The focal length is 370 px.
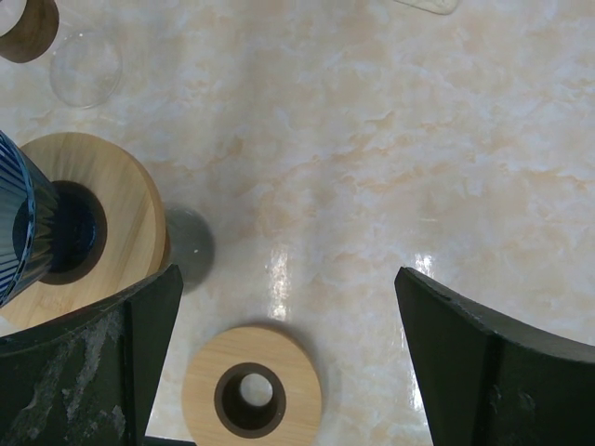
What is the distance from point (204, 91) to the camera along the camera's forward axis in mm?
361

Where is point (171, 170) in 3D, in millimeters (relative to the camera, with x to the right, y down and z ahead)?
(-124, -55, 358)

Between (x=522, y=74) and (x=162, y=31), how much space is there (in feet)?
1.16

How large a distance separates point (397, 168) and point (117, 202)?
232 millimetres

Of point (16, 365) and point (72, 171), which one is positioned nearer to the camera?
point (16, 365)

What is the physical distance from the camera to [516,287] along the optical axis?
1.011 feet

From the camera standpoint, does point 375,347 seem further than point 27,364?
Yes

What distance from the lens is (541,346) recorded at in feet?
0.24

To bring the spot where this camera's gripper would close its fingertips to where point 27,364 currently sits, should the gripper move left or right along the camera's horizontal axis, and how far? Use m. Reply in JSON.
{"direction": "left", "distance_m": 0.043}

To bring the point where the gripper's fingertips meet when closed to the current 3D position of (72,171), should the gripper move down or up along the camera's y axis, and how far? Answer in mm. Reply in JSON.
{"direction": "up", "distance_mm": 52}

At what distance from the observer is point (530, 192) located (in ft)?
1.03

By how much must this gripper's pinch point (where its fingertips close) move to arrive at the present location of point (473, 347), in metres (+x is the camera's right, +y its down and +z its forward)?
(0.046, 0.009, -0.062)

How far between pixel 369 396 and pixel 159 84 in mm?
360

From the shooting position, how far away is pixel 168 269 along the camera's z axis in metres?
0.14

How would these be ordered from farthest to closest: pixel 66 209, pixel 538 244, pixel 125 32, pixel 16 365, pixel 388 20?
1. pixel 125 32
2. pixel 388 20
3. pixel 538 244
4. pixel 66 209
5. pixel 16 365

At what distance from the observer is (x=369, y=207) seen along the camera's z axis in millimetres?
330

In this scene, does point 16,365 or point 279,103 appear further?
point 279,103

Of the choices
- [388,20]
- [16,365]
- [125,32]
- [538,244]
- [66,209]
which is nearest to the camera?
[16,365]

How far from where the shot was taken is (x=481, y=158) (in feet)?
1.05

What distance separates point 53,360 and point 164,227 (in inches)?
5.74

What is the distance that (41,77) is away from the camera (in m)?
0.39

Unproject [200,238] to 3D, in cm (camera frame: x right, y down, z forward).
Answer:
(-9.3, 1.2, 34.8)

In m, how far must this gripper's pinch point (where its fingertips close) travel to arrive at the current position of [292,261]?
0.19

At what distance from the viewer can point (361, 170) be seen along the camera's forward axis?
33.4cm

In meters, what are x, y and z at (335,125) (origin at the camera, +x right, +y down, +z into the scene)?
(0.035, -0.094, 0.341)

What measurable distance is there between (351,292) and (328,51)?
0.23 m
